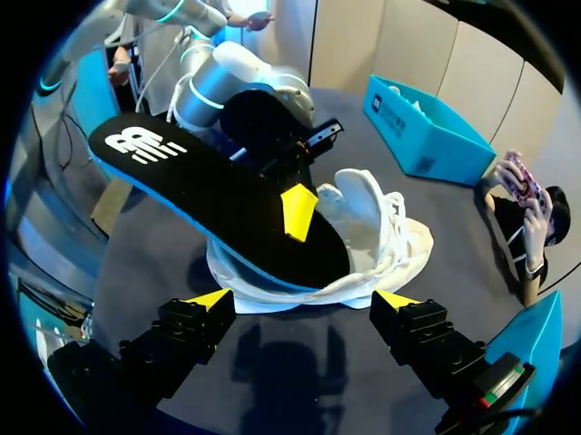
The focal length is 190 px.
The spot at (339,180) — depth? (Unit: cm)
~16.0 centimeters
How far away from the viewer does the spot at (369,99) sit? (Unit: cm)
~50.4 centimeters
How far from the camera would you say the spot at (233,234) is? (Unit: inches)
~4.0 inches
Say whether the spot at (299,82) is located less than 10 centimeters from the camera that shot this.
No
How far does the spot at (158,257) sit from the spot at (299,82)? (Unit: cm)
~34.7 centimeters
